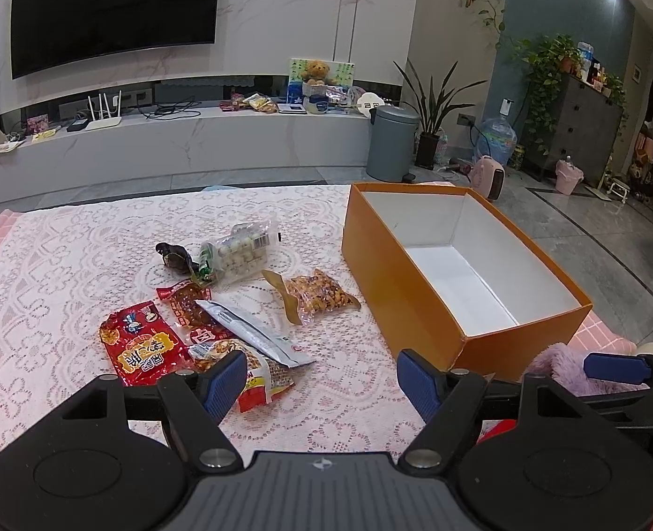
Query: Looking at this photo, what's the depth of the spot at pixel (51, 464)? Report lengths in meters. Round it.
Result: 0.04m.
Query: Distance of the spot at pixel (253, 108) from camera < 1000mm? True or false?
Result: False.
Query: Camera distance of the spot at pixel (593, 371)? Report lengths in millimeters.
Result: 190mm, roughly.
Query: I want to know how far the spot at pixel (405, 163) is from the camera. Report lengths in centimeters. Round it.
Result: I'd estimate 185cm.
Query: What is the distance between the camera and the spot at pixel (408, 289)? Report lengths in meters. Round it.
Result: Looks like 0.35m.
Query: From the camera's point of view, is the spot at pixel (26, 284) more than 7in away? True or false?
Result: True.
